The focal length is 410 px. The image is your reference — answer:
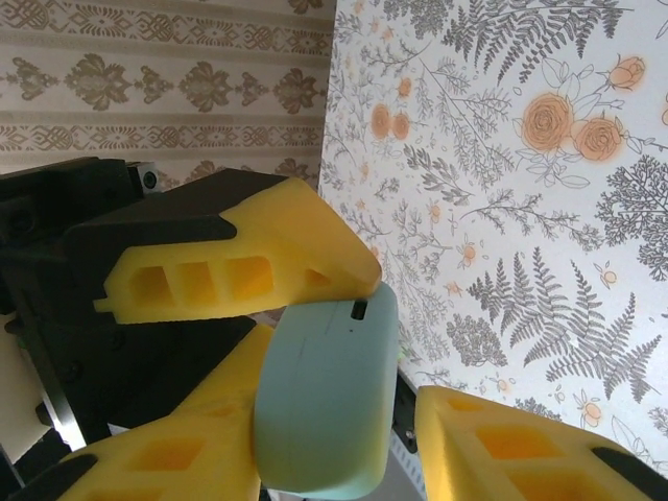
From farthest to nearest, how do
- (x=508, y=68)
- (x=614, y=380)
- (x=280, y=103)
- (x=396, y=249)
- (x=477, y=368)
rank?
1. (x=280, y=103)
2. (x=396, y=249)
3. (x=477, y=368)
4. (x=508, y=68)
5. (x=614, y=380)

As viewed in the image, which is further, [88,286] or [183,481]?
[88,286]

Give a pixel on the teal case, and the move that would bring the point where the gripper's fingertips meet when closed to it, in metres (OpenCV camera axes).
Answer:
(326, 402), offset (-0.003, -0.006, -0.015)

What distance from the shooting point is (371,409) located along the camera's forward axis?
0.077 m

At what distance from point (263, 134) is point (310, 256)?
598 millimetres

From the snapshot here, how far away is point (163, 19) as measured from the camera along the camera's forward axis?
1.693ft

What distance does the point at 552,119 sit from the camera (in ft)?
0.943

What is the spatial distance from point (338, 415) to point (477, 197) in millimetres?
318

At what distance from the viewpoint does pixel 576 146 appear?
10.82 inches

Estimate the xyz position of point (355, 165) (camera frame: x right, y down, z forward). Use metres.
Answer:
(0.024, -0.112, 0.539)

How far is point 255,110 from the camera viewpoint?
0.624 m

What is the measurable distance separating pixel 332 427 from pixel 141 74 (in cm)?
58.9

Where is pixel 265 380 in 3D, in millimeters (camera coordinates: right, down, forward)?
(-14, 26, 82)

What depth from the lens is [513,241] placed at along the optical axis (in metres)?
0.331

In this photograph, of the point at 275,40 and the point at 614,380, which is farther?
the point at 275,40

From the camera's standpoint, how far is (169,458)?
0.072 meters

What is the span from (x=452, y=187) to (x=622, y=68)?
164 mm

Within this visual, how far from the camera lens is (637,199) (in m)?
0.246
